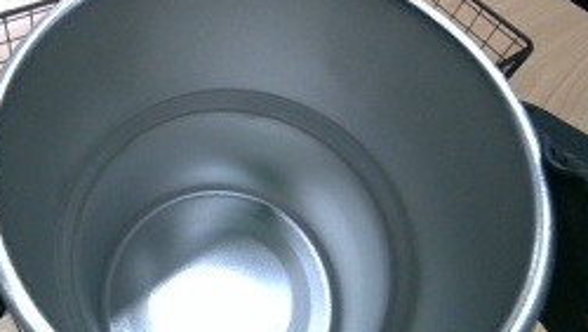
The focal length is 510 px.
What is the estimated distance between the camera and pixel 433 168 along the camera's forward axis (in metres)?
0.095

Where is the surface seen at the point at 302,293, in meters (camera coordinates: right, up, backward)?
(0.001, -0.027, -0.114)

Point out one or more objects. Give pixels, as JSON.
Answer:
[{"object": "shiny steel cup", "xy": [252, 187]}]

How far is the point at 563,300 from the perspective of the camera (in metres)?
0.083

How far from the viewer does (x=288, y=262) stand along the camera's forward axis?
4.62 inches

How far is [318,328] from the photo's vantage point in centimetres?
11.1

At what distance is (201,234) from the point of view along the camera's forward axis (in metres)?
0.116

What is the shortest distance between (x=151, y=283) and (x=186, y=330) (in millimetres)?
12

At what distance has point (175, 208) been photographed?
0.380 feet

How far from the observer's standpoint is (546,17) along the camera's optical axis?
0.466 m

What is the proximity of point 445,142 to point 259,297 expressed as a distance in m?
0.051

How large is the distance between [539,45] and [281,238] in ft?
1.295

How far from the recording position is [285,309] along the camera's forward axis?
11.2cm

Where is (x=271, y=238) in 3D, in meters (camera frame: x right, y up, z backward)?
(-0.006, -0.017, -0.119)
